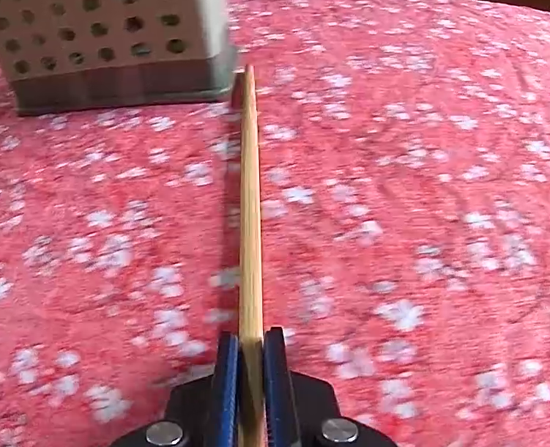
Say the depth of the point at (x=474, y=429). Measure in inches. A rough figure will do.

Around 4 inches

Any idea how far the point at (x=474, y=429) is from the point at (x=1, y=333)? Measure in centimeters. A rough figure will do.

Around 15 centimeters

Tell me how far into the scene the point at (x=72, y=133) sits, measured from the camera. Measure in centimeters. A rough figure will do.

Around 20 centimeters

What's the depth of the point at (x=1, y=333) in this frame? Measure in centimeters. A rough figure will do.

Around 13 centimeters

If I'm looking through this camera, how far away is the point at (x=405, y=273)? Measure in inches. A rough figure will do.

Around 6 inches

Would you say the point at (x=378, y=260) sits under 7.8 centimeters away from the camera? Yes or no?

No

